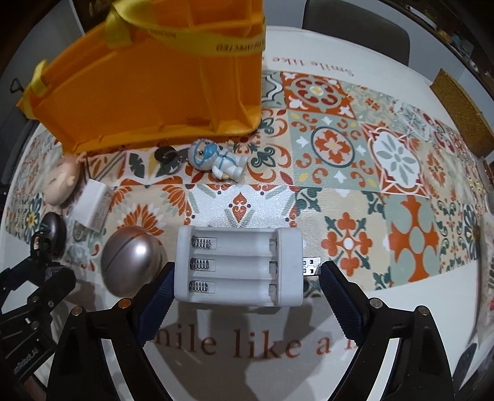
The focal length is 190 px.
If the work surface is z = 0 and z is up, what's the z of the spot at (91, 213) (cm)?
2.2

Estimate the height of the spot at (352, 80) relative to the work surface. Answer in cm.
0.0

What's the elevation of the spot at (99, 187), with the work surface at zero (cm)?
2.2

